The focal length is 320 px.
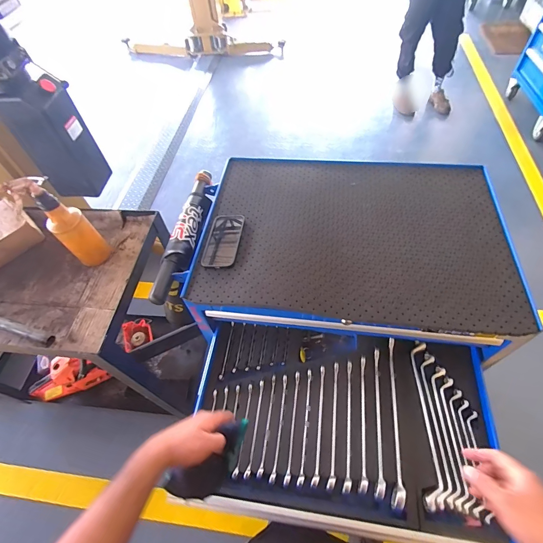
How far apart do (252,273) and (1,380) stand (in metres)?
1.666

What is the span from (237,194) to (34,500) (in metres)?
1.629

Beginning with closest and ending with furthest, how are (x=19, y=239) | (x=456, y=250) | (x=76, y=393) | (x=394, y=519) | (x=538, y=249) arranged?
(x=394, y=519)
(x=456, y=250)
(x=19, y=239)
(x=76, y=393)
(x=538, y=249)

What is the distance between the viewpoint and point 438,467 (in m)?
0.605

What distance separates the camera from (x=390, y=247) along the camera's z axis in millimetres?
708

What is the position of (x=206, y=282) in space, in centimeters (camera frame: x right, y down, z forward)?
(-13.7, 2.3, 68.0)

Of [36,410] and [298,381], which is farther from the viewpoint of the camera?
[36,410]

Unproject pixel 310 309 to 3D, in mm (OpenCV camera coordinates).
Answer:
(76, 73, 623)

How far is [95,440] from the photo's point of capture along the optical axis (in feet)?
4.963

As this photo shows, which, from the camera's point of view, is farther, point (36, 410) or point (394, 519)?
point (36, 410)

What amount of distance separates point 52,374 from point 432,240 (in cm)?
158.2

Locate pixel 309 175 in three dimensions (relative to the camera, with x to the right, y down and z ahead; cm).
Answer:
(10.1, -25.1, 85.0)

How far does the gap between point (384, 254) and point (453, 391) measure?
32.2cm

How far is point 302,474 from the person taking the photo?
2.008 ft

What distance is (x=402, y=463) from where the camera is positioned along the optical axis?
0.607 metres

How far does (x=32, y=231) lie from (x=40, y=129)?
1.413ft

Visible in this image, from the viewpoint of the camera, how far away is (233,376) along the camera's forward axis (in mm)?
727

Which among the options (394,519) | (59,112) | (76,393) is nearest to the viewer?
(394,519)

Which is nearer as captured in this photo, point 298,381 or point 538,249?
point 298,381

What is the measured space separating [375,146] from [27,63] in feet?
7.064

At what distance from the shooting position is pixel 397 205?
774mm

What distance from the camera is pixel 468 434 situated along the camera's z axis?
2.080ft

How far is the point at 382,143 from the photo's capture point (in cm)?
249.2
